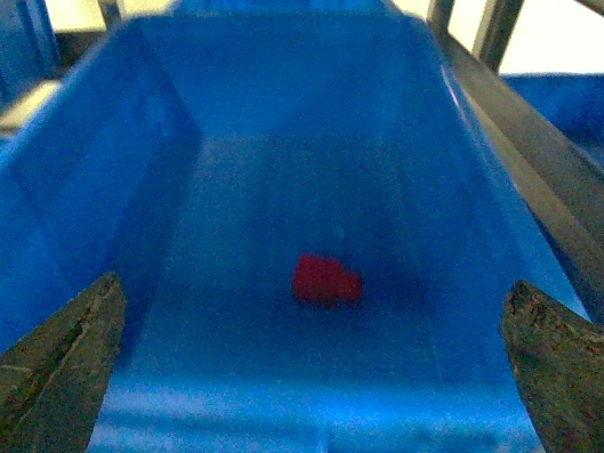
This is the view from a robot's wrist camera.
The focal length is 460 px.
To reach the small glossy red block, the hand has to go right.
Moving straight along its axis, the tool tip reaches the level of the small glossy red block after two hundred thirty millimetres.
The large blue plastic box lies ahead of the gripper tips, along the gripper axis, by two hundred nine millimetres.
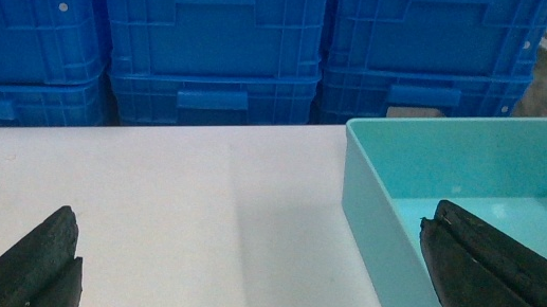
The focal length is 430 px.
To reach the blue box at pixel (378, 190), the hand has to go right.
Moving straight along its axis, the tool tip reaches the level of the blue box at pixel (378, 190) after one hundred eighty-eight millimetres.
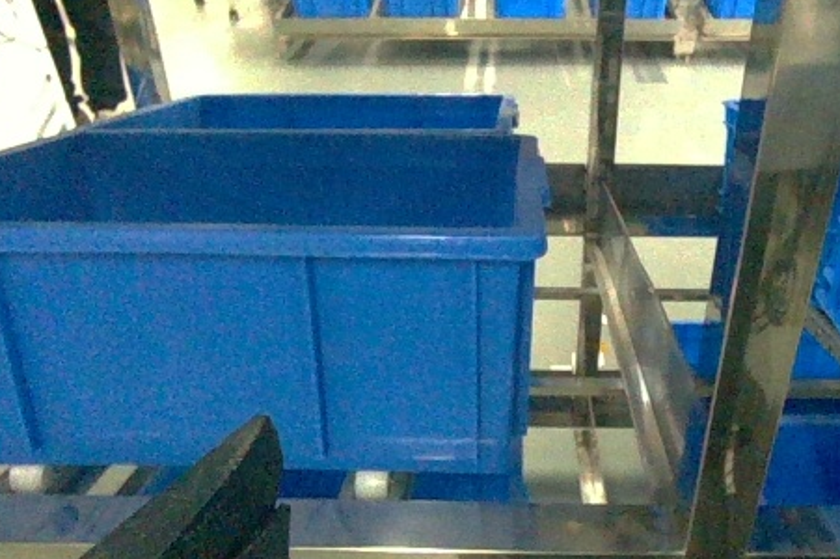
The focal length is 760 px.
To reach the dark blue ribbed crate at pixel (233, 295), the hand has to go left.
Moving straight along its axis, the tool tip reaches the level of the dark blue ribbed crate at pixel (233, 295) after three hundred two millimetres.
